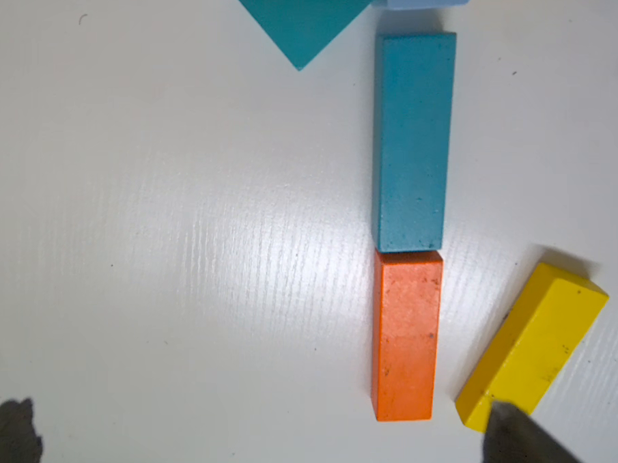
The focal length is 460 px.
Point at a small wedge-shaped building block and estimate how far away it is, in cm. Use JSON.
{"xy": [558, 303], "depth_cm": 21.7}
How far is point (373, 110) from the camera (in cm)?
20.5
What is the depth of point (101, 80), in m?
0.20
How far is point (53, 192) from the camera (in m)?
0.22
